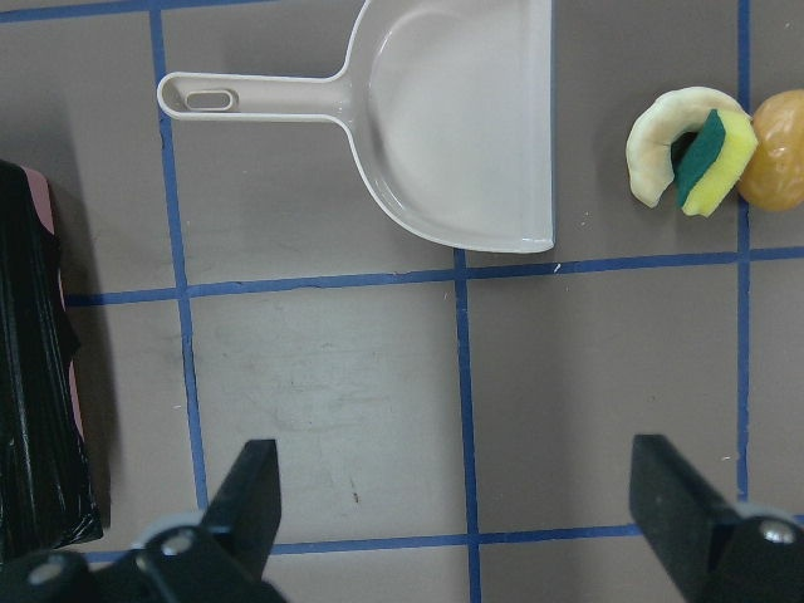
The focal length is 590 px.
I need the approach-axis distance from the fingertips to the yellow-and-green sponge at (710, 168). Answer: 29.7 centimetres
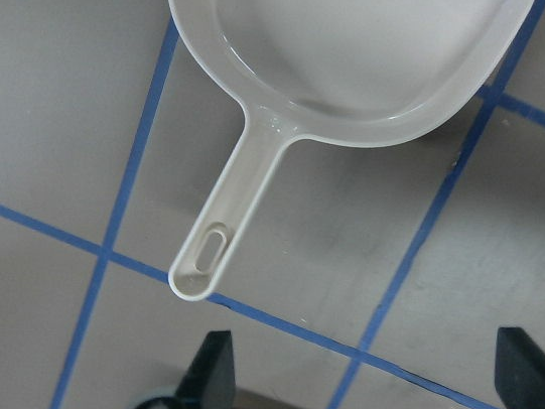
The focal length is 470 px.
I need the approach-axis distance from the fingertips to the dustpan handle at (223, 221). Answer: 15.0 centimetres
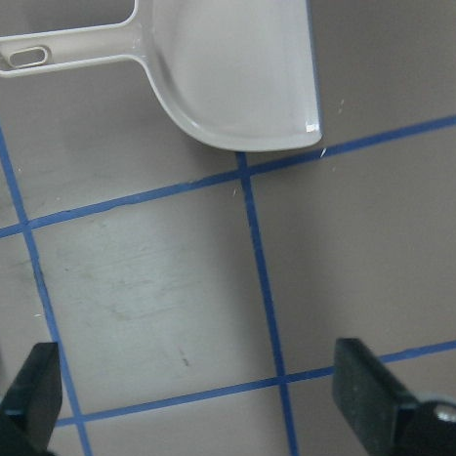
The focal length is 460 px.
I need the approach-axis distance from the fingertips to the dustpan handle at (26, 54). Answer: 24.5 centimetres
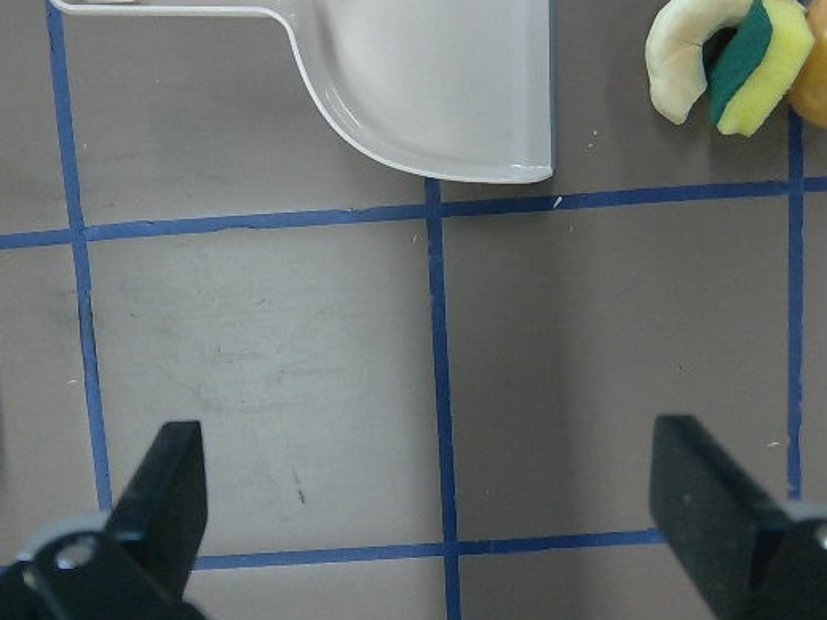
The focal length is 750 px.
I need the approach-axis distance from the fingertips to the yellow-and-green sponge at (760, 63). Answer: 29.2 centimetres
